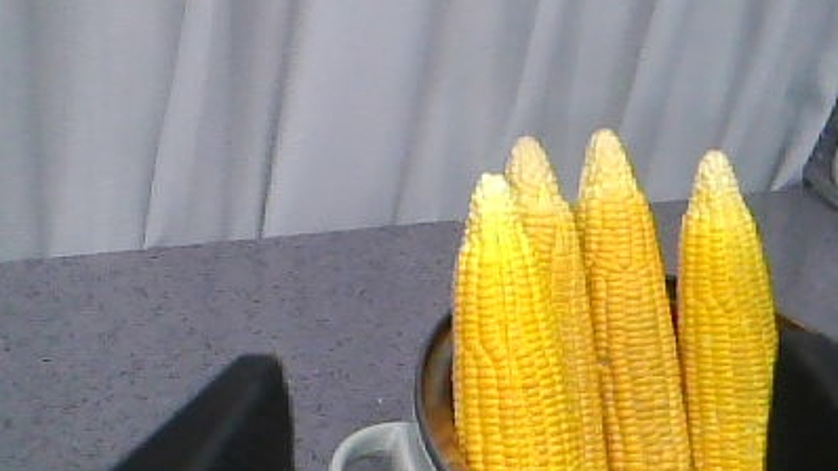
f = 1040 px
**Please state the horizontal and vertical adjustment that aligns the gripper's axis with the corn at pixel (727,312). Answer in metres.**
It's 0.100 m to the right and 0.177 m down in the gripper's frame.

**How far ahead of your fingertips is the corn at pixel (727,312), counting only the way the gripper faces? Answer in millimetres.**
That'd be 326 mm.

